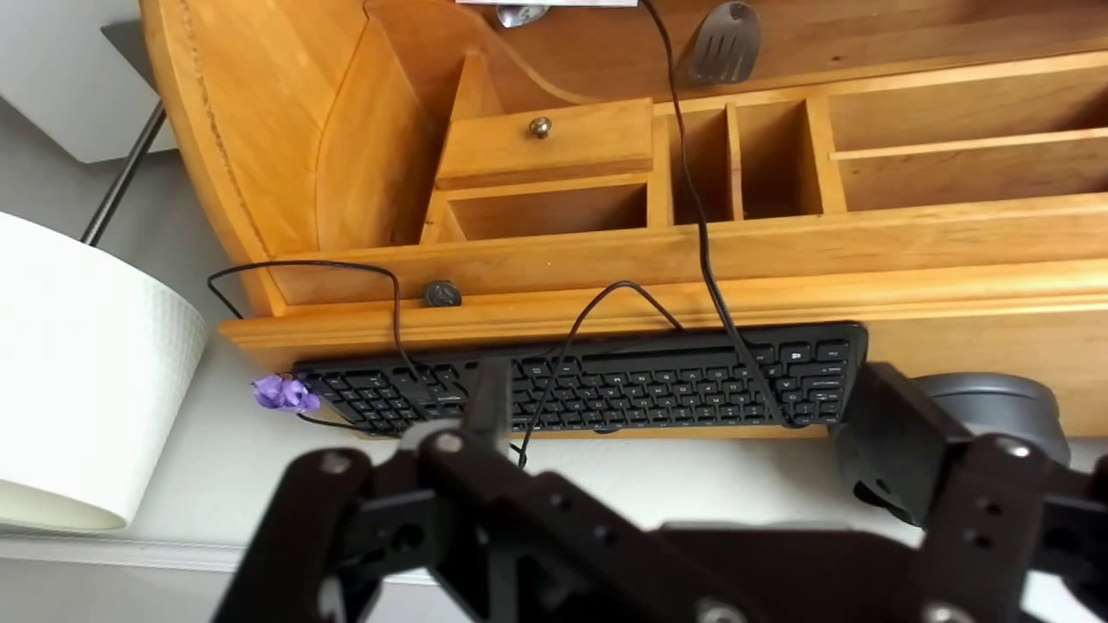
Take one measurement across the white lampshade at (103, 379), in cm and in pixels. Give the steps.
Physical size ~ 29.7 cm
Opposite edges: (103, 252), (103, 529)
Apparent size = 529 - 252 = 277 px
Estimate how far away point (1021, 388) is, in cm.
47.3
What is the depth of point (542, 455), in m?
0.695
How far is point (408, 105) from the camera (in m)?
0.777
